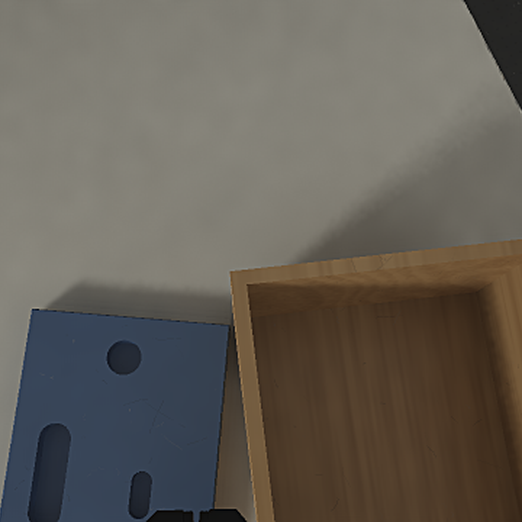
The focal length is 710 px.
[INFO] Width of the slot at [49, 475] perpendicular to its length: 1.3 cm
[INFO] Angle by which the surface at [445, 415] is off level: 0 deg
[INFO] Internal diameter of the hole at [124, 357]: 1.4 cm
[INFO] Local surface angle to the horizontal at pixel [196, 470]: 0 deg
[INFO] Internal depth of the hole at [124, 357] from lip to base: 0.8 cm
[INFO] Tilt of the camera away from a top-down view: 14 deg
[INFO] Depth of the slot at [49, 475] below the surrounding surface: 0.8 cm
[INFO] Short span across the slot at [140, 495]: 0.8 cm
